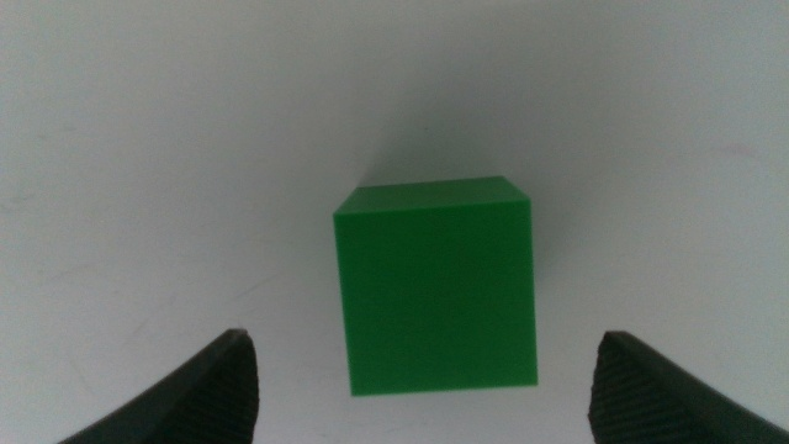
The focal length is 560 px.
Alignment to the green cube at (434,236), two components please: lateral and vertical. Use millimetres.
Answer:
The horizontal and vertical correction to target the green cube is 3 mm to the right and 19 mm up.
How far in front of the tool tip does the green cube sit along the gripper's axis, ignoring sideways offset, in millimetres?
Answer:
The forward offset of the green cube from the gripper's fingertips along the gripper's pointing direction is 29 mm.
